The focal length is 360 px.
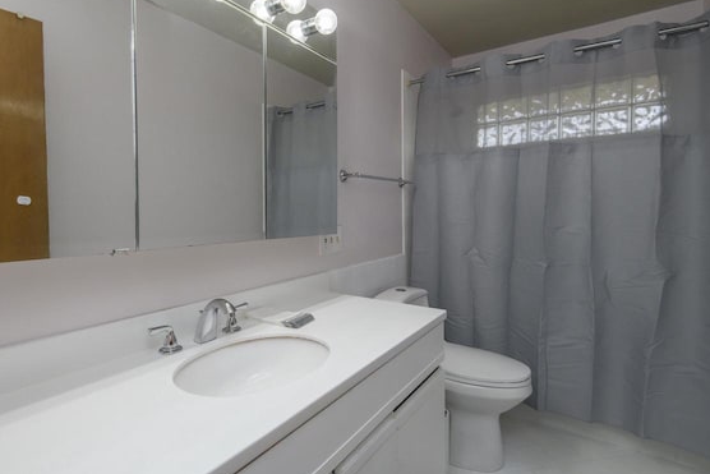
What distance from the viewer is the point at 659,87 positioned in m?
1.53

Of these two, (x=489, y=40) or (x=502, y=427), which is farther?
(x=489, y=40)

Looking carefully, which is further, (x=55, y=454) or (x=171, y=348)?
(x=171, y=348)

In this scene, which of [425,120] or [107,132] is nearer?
[107,132]

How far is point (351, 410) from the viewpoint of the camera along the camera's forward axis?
31.4 inches

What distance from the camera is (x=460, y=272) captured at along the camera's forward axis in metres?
2.04

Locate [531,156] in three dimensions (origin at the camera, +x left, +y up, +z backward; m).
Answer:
(-0.87, 0.40, -1.79)

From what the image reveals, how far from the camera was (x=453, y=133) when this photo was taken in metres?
2.03

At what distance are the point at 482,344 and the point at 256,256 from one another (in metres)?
1.37

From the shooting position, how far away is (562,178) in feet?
5.69

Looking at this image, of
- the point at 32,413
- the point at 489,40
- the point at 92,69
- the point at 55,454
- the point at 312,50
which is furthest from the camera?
the point at 489,40

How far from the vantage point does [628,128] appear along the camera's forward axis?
1.59m

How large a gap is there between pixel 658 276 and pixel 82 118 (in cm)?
208

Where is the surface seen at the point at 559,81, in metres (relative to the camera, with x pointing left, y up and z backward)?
(-0.96, 0.74, -1.71)

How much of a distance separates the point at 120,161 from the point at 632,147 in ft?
6.31

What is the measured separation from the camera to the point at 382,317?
1.18 metres

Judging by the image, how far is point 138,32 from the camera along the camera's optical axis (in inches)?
33.8

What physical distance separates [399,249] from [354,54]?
42.5 inches

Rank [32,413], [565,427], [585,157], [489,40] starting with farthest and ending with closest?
[489,40] > [565,427] > [585,157] > [32,413]

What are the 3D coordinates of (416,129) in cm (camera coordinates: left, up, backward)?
(-37, 65, -215)

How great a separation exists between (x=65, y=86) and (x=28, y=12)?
0.15 m

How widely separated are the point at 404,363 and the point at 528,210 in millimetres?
1187

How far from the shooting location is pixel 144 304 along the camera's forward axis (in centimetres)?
91
